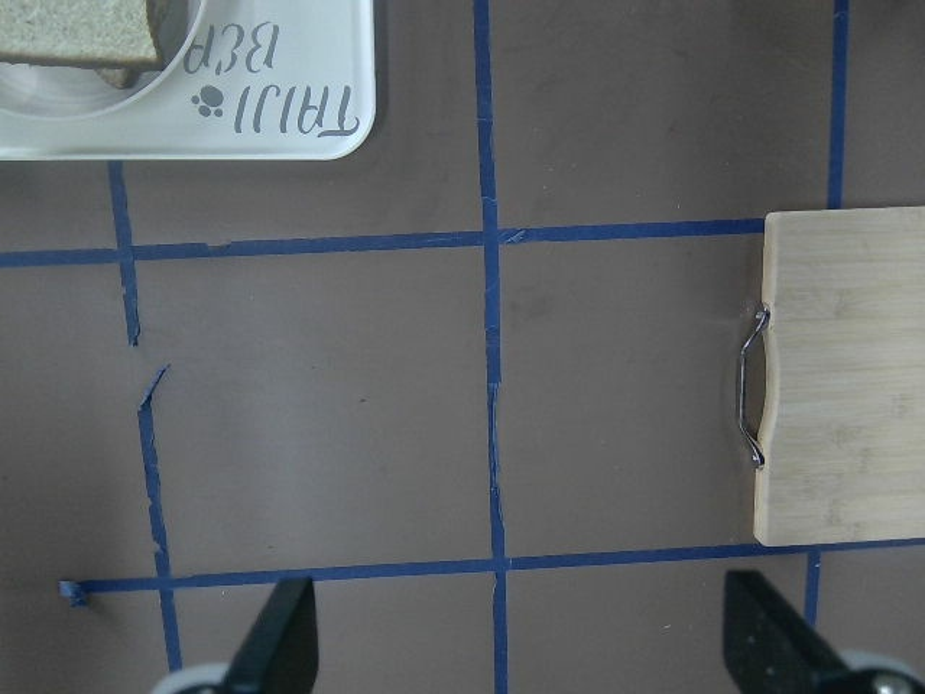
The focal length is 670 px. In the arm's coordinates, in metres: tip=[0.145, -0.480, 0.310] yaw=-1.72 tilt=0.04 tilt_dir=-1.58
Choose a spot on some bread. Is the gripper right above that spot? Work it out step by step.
Bread: at (113, 35)
Where the gripper would land: (468, 382)
Error right in the image: about -0.202 m
Error up in the image: about 0.218 m
Image right, in the arm's axes = (cos(yaw), sin(yaw)) = (cos(-1.72), sin(-1.72)) = (-0.149, -0.989)
Image up, in the arm's axes = (-sin(yaw), cos(yaw)) = (0.989, -0.149)
Move = error right * image right + error up * image up = -0.202 * (-0.149, -0.989) + 0.218 * (0.989, -0.149) = (0.246, 0.167) m
Goal = tip + move = (0.145, -0.480) + (0.246, 0.167) = (0.391, -0.313) m
Distance to move = sqrt(0.246^2 + 0.167^2) = 0.297 m
Lined up (within 0.02 m)? 0.297 >= 0.02, so no
